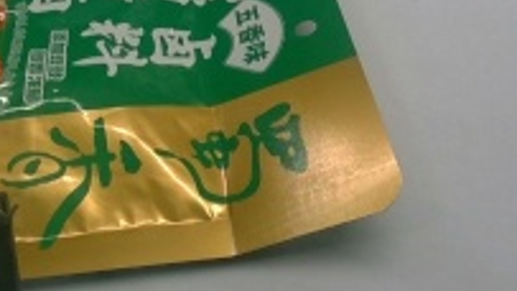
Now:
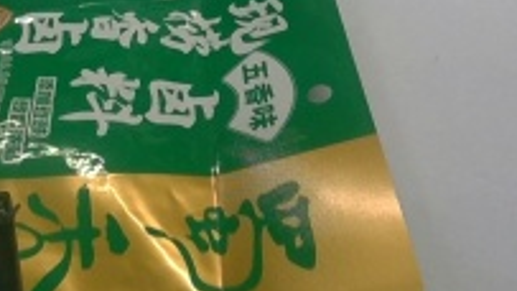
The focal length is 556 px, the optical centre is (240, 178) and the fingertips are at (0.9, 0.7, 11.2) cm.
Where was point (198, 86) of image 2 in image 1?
[196, 32]
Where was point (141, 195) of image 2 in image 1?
[150, 123]
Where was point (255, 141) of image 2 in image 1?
[250, 73]
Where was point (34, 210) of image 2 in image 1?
[56, 141]
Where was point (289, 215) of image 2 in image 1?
[282, 131]
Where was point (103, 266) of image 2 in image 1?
[119, 184]
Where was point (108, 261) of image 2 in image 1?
[124, 179]
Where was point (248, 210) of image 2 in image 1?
[245, 131]
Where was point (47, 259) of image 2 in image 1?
[70, 180]
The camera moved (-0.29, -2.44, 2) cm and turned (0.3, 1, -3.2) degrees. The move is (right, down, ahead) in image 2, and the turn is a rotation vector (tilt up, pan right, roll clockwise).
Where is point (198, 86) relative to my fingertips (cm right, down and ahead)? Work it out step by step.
Match in image 1: (196, 32)
Lens distortion: small
Without the rotation = (196, 32) rotated by (-0.3, -1, 3.2) degrees = (194, 32)
Parallax in y = 32 - 86 = -54 px
Pixels from centre = 32 - 178 = -146 px
Depth = (focal length * move down - pixels from centre * move ahead) / parallax = (556 * (-2.44) - (-146) * 2) / (-54) = (-1356.64 - (-292)) / (-54) = -1064.64 / (-54) = 19.7 cm
Right of the camera = (x - centre x) * depth / focal length = (198 - 240) * 19.7 / 556 = -1.5 cm
Down from the camera = (y - centre y) * depth / focal length = (86 - 178) * 19.7 / 556 = -3.3 cm
Offset = (right, down, depth) - fingertips = (-1.5, -3.3, 19.7) - (0.9, 0.7, 11.2) = (-2.4, -4.0, 8.5) cm
Would the fingertips close on that exact spot? no
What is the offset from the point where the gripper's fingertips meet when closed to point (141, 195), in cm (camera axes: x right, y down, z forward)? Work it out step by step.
Match in image 1: (150, 123)
Lens distortion: small
Without the rotation = (150, 123) rotated by (-0.3, -1, 3.2) degrees = (143, 121)
Parallax in y = 121 - 195 = -74 px
Pixels from centre = 121 - 178 = -57 px
Depth = (focal length * move down - pixels from centre * move ahead) / parallax = (556 * (-2.44) - (-57) * 2) / (-74) = (-1356.64 - (-114)) / (-74) = -1242.64 / (-74) = 16.8 cm
Right of the camera = (x - centre x) * depth / focal length = (141 - 240) * 16.8 / 556 = -3.0 cm
Down from the camera = (y - centre y) * depth / focal length = (195 - 178) * 16.8 / 556 = 0.5 cm
Offset = (right, down, depth) - fingertips = (-3.0, 0.5, 16.8) - (0.9, 0.7, 11.2) = (-3.9, -0.2, 5.6) cm
Would the fingertips close on that exact spot? no
